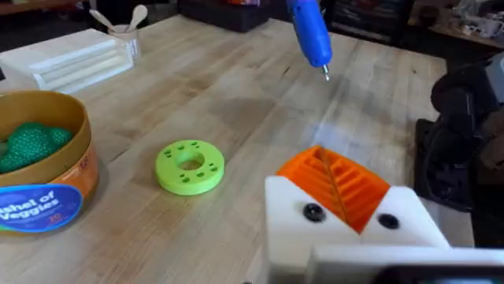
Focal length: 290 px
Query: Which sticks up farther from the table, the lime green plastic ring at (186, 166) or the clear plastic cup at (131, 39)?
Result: The clear plastic cup is taller.
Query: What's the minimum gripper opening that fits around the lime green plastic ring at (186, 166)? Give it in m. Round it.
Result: Probably around 0.09 m.
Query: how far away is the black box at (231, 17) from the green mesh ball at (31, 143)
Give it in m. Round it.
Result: Roughly 0.66 m in a straight line.
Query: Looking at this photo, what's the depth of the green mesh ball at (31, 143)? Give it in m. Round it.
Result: The green mesh ball at (31, 143) sits about 0.26 m away.
